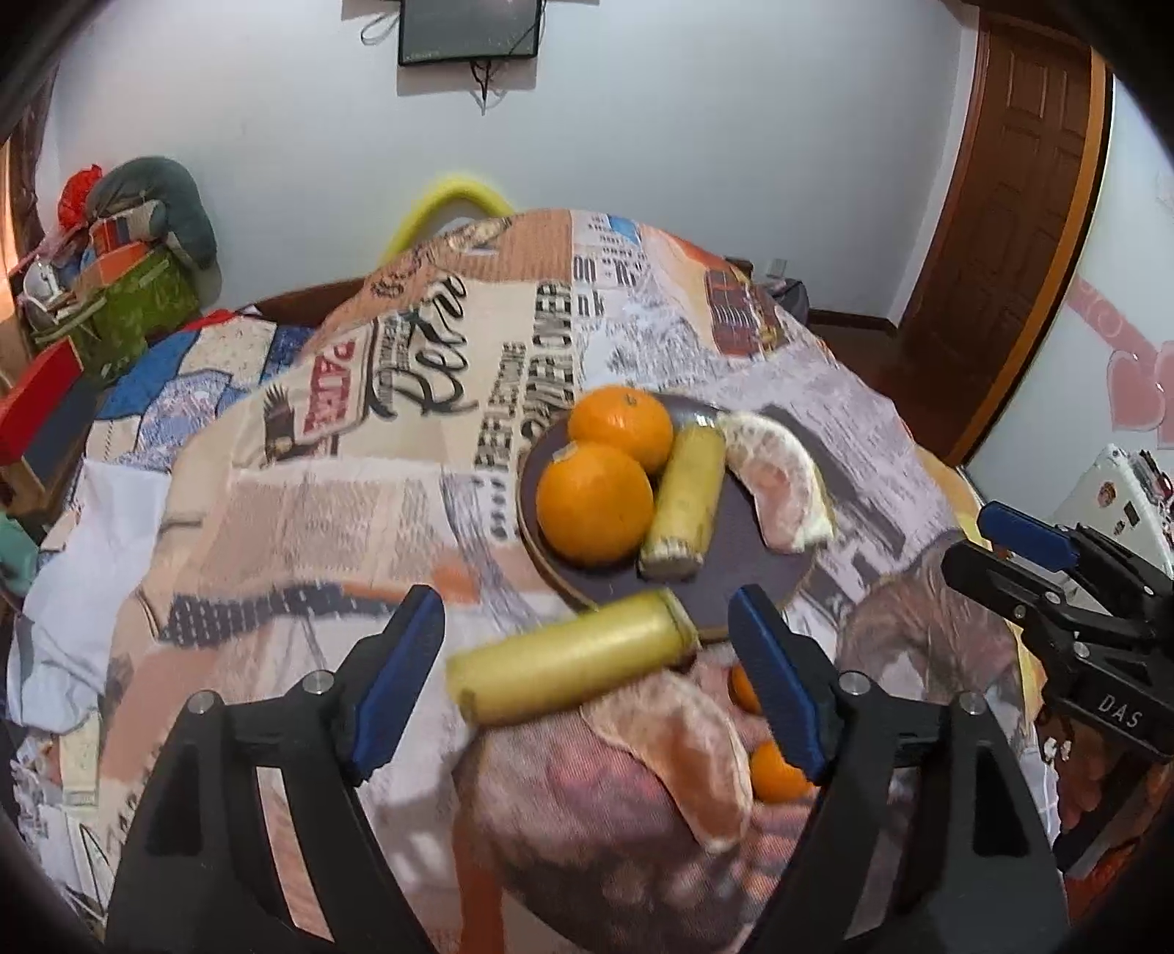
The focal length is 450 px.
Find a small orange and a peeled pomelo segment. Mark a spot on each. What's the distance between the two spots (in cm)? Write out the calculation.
Small orange: at (617, 415), depth ≈ 26.6 cm
Peeled pomelo segment: at (768, 459), depth ≈ 28.6 cm
Offset across the image ≈ 10.6 cm
Depth offset = 28.6 - 26.6 = 2.0 cm
Total distance = sqrt(offset across the image^2 + depth offset^2) = sqrt(10.6^2 + 2.0^2) = 10.8 cm
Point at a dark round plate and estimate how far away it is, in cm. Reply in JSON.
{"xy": [739, 558], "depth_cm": 26.2}
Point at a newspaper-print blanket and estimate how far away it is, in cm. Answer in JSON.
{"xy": [360, 478], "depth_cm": 26.3}
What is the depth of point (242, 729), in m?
0.051
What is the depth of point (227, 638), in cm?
19.1
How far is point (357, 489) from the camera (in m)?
0.258
